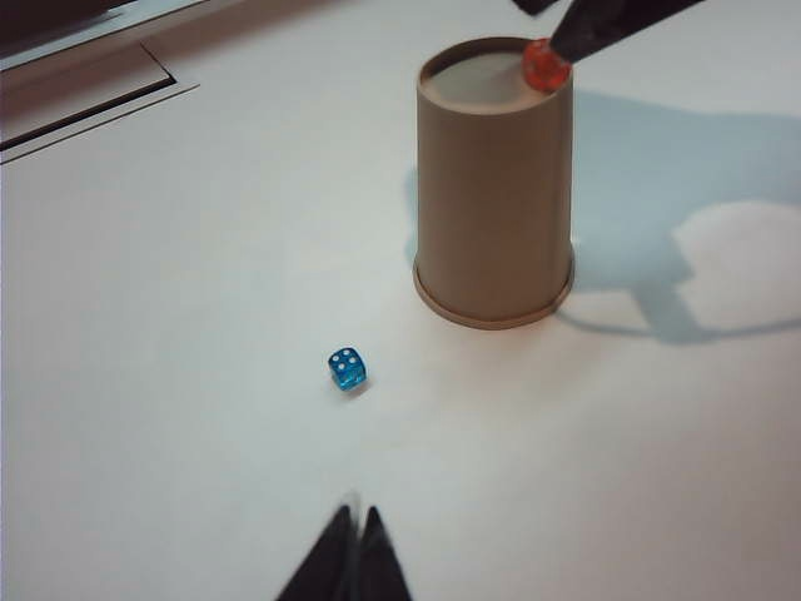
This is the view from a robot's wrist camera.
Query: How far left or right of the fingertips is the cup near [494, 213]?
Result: right by 38mm
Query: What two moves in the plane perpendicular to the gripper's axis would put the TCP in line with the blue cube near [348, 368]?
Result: left by 16mm, down by 49mm
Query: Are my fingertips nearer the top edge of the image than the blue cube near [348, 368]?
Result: no
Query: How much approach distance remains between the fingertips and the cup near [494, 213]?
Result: 128mm
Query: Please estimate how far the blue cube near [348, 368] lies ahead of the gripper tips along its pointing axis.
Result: 114mm
